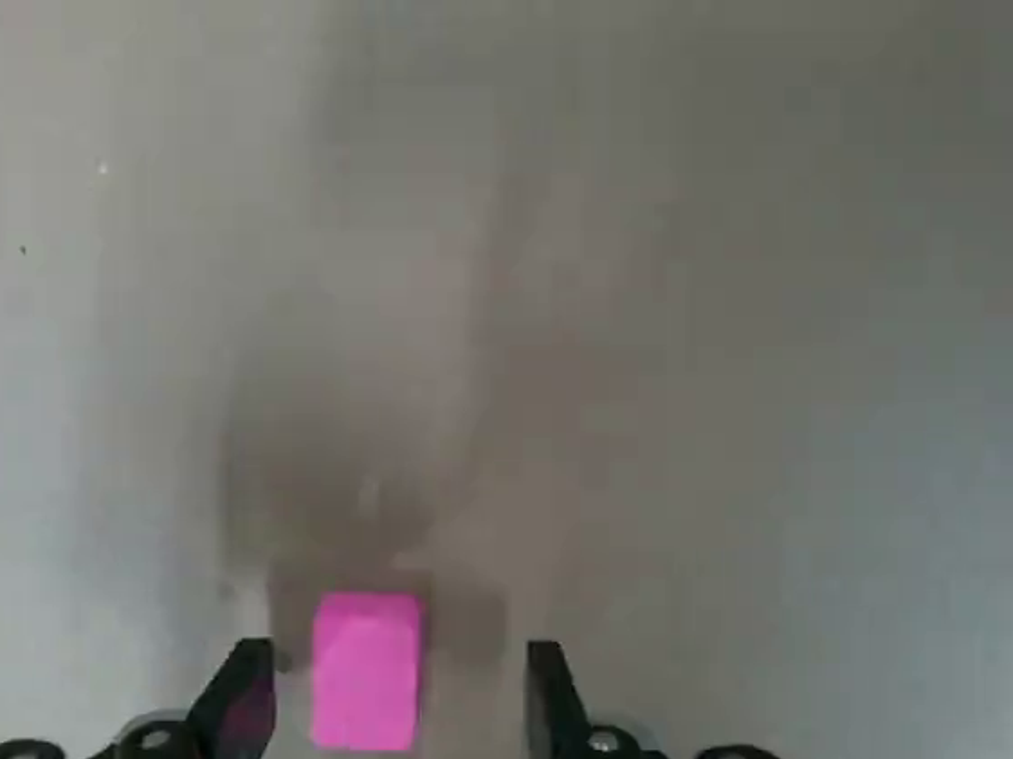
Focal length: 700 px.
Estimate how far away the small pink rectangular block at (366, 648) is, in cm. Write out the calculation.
Actual size ~ 3.5 cm
Edges: (366, 594), (366, 749)
Apparent size = 749 - 594 = 155 px
Depth = focal length * actual size / apparent size = 700 * 3.5 / 155 = 15.8 cm
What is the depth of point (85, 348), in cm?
14.9
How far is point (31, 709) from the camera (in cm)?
17.1
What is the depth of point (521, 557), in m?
0.16
